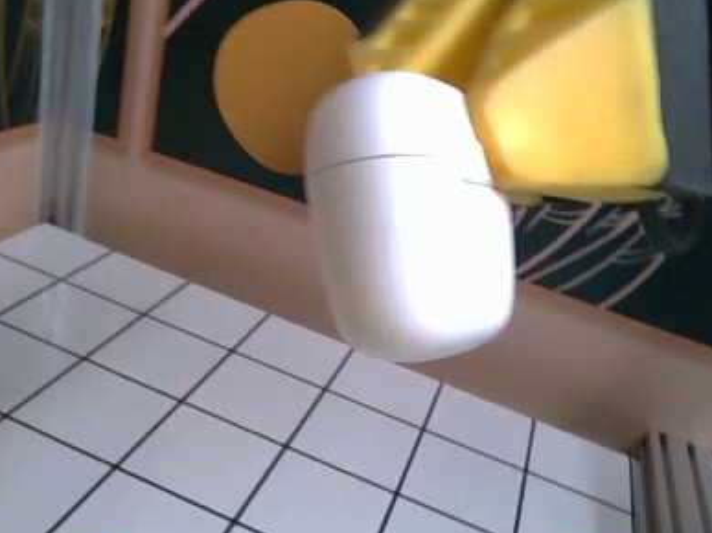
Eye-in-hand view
(1) Figure out whether the spot at pixel x=105, y=430 or the spot at pixel x=243, y=146 is nearer the camera.
Solution: the spot at pixel x=105, y=430
(2) Is it the spot at pixel x=140, y=294 or the spot at pixel x=501, y=186 that's closer to the camera?
Solution: the spot at pixel x=501, y=186
(3) Would you say the spot at pixel x=615, y=83 lies more than 300 millimeters from where the camera is? (Y/N)
Solution: N
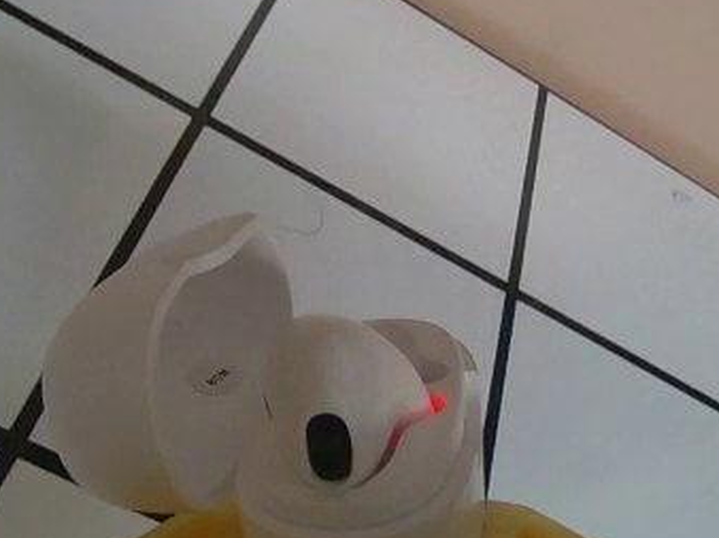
(4) Figure out whether the spot at pixel x=498, y=396 or the spot at pixel x=581, y=226 is nearer the camera.
Solution: the spot at pixel x=498, y=396
(5) Is it the spot at pixel x=290, y=436 or the spot at pixel x=607, y=147 that's closer to the camera?
Solution: the spot at pixel x=290, y=436
(6) Would you say the spot at pixel x=388, y=20 lies more than 200 millimeters from where the camera is? (Y/N)
Solution: Y
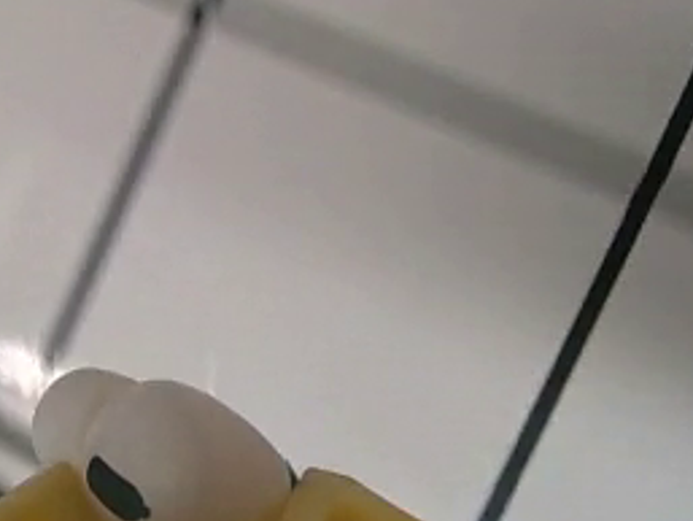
(7) Would you say the spot at pixel x=454, y=441 lies more than 500 millimeters from where the camera is? (Y/N)
Solution: N
